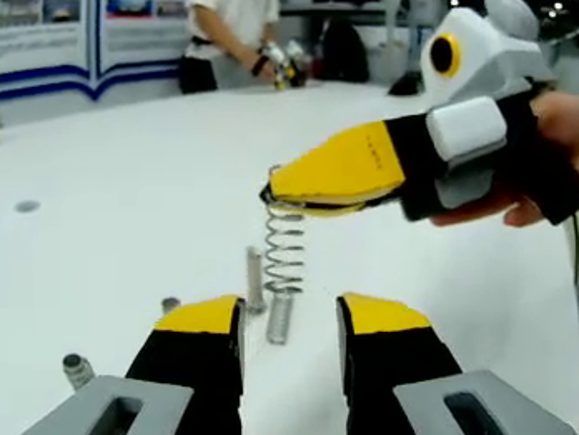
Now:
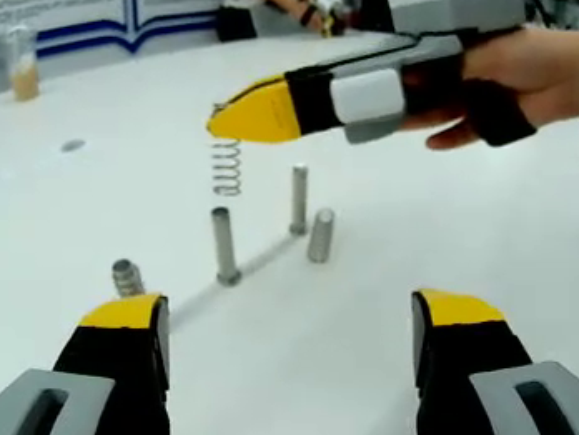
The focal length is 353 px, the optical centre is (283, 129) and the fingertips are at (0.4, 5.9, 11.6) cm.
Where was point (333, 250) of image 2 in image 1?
[293, 330]
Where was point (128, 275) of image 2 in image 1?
[80, 370]
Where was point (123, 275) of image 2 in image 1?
[75, 371]
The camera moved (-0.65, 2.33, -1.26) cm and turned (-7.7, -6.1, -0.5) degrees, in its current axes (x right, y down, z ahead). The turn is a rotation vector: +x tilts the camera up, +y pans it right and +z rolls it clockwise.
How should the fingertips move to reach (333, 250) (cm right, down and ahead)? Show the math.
Match in image 1: (293, 330)
Lens distortion: too large to triangulate
Depth by eye ≈ 25.7 cm
Right of the camera ≈ 3.9 cm
Down from the camera ≈ 9.2 cm
Offset = (right, down, depth) - fingertips = (3.9, 9.2, 25.7) - (0.4, 5.9, 11.6) = (3.5, 3.3, 14.1) cm
Between the fingers? no
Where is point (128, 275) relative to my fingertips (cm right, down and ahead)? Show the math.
Match in image 1: (80, 370)
Lens distortion: too large to triangulate
Depth by eye ≈ 15.7 cm
Right of the camera ≈ -7.9 cm
Down from the camera ≈ 7.4 cm
Offset = (right, down, depth) - fingertips = (-7.9, 7.4, 15.7) - (0.4, 5.9, 11.6) = (-8.3, 1.5, 4.1) cm
Between the fingers? no
